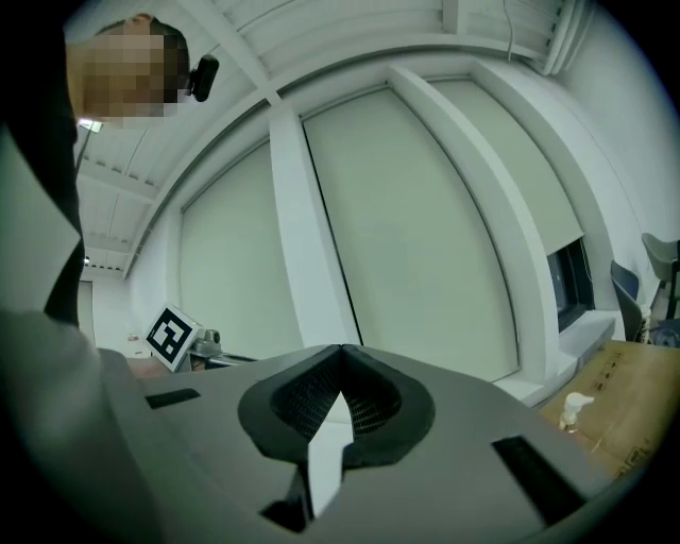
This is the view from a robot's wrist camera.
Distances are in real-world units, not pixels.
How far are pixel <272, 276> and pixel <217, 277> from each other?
The distance is about 0.619m.
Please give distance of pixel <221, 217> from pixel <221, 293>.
Around 0.679m.
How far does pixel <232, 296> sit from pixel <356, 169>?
The distance is about 1.240m.
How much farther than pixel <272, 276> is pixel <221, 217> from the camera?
Roughly 0.237m.
